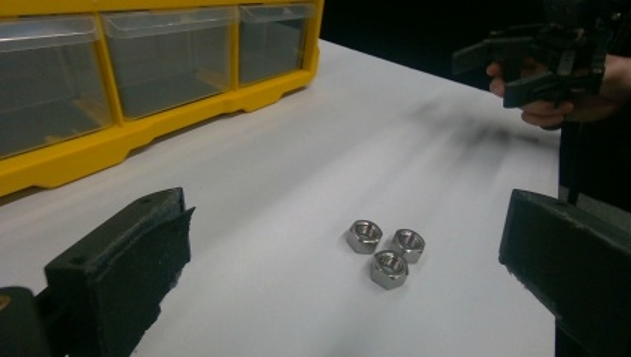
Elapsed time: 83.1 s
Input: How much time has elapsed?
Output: The elapsed time is 83.1 s.
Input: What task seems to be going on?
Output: Picking up metal nuts
Input: Please report the distance between the lens and the nuts seen at (390, 272).
Output: Looks like 196 mm.
Input: camera to point (599, 81) distance pls
Output: 269 mm or so.
Input: Tell me the distance between point (331, 267) and the nuts seen at (390, 272).
Output: About 38 mm.
Input: how far between point (249, 112) and point (599, 81)
Output: It's about 323 mm.
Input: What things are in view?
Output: There are three metal nuts, a yellow-framed organizer with clear bins, dark gripper jaws, and a hand by another dark device on or around a white table.
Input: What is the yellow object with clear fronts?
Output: It is a storage organizer with clear bins.
